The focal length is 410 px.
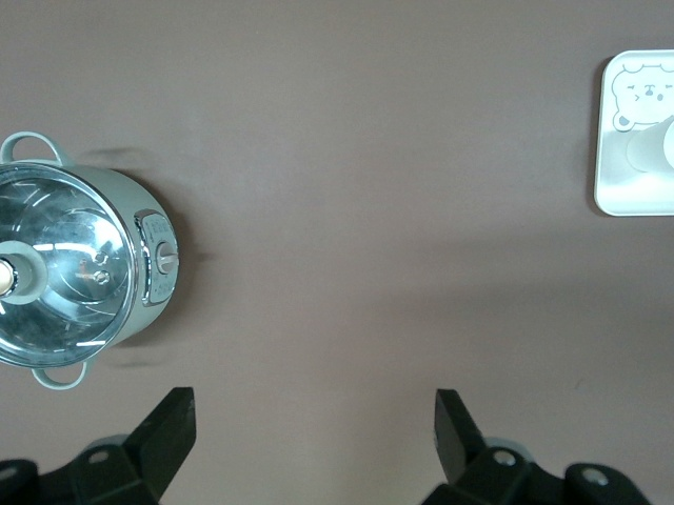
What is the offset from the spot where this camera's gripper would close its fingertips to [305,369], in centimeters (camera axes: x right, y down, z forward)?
(-4.2, 10.9, 45.4)

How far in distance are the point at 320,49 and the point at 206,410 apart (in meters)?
0.559

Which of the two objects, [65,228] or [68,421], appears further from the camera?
[68,421]

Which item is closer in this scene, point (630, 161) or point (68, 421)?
point (630, 161)

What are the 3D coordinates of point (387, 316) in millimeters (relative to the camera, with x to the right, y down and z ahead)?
(69, 88, 606)

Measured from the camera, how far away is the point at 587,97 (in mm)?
563

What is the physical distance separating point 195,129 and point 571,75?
0.530 meters

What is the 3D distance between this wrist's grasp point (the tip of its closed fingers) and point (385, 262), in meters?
0.441

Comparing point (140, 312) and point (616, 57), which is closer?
point (140, 312)

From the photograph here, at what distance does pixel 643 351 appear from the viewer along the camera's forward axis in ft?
1.990

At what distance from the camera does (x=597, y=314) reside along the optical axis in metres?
0.600

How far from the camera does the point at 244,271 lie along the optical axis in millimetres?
601

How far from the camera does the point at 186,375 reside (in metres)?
0.623

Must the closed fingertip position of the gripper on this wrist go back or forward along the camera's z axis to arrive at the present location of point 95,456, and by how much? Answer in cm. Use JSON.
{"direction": "back", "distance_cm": 6.0}

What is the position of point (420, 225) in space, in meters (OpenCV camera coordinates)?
(0.116, -0.045, 0.588)

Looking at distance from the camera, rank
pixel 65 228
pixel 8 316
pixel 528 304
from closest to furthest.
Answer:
pixel 8 316 < pixel 65 228 < pixel 528 304

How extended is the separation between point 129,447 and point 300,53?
1.830 ft

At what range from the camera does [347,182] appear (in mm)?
582

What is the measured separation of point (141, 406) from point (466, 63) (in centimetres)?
69.8

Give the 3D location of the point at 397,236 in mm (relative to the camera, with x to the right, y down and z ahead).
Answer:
(82, -30, 590)

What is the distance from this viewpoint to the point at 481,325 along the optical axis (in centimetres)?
60.5

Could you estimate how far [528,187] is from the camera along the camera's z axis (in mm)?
579

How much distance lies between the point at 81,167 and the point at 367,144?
0.364m

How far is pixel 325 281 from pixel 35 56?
51.5 centimetres

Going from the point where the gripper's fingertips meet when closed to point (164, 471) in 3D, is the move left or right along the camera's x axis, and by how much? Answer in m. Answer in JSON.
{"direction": "left", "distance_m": 0.045}

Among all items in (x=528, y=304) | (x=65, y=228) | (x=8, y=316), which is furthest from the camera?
(x=528, y=304)

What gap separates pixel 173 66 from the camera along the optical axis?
1.854 feet
